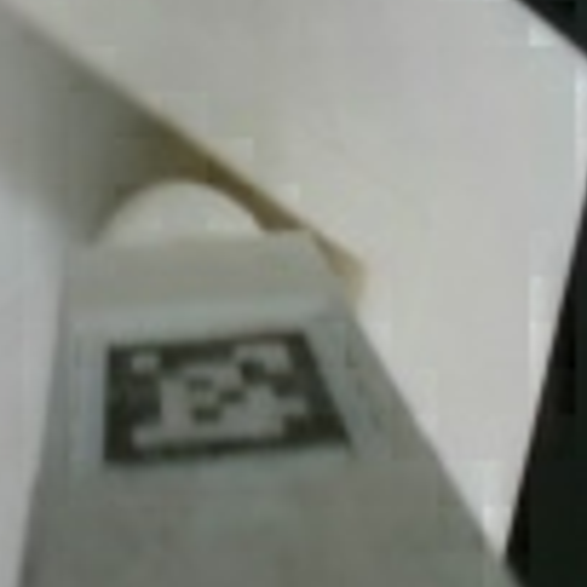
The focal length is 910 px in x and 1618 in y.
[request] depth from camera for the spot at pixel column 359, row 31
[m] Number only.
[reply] 0.124
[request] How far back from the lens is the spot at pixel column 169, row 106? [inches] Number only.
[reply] 4.7
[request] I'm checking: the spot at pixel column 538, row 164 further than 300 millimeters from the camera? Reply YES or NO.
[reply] NO
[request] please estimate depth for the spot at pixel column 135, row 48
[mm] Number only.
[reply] 117
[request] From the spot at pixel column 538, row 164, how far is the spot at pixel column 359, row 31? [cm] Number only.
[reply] 2.7
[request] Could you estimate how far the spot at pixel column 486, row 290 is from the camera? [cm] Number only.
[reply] 13.0
